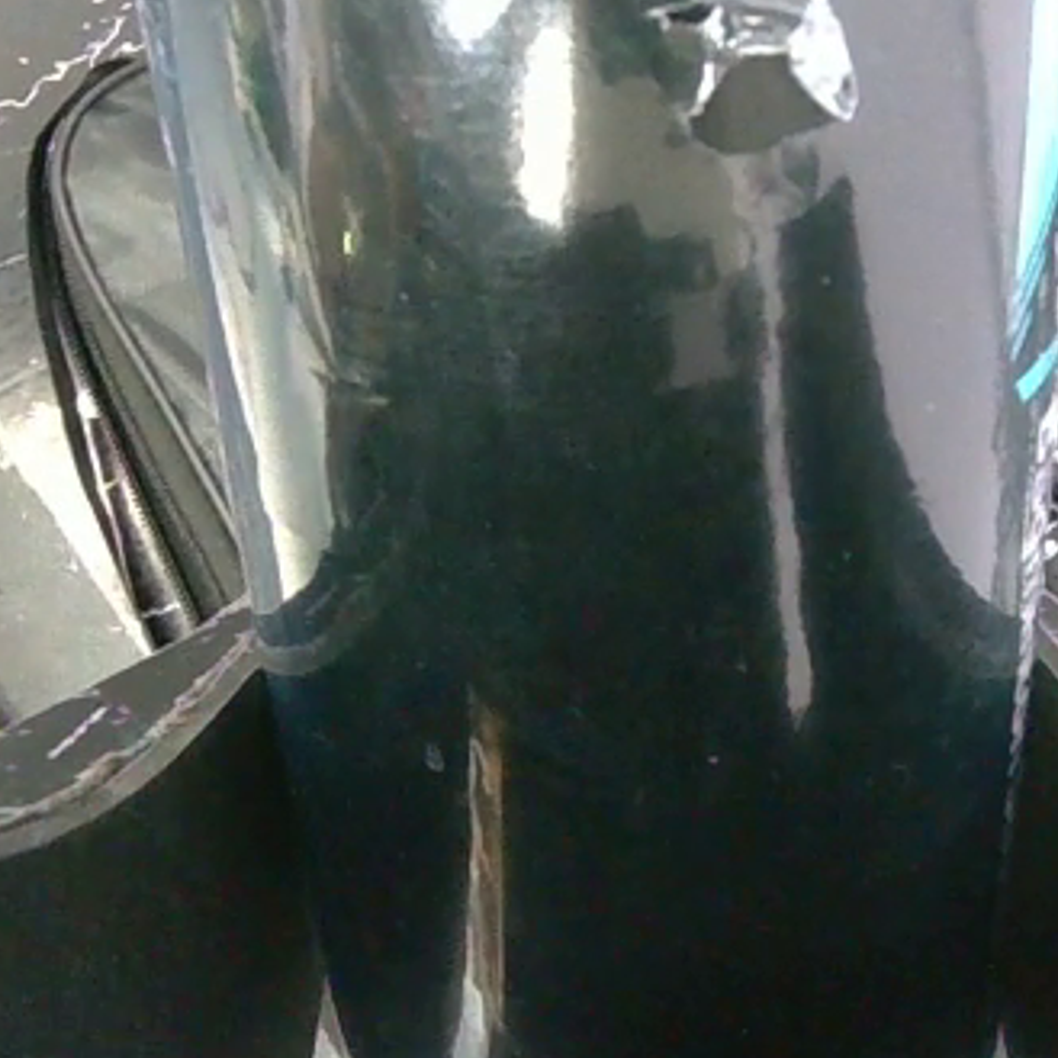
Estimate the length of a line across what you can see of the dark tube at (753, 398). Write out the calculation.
Actual span ≈ 5.3 cm
Edges: (220, 398), (1056, 398)
Apparent span = 1056 − 220 = 836 px
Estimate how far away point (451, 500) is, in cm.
6.9
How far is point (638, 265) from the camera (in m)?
0.064
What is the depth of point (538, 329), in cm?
6.4
